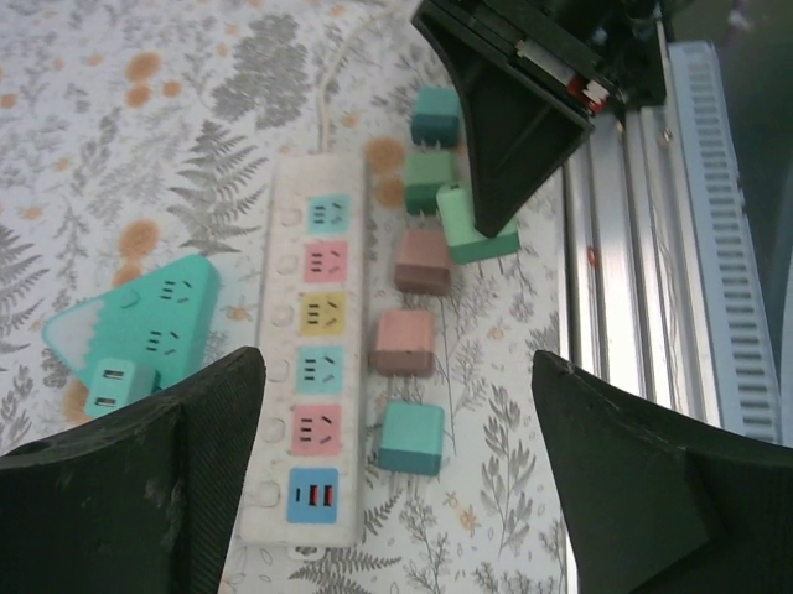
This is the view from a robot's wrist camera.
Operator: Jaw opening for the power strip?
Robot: about 0.080 metres
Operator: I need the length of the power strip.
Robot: about 0.296 metres
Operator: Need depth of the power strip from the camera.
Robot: about 0.354 metres
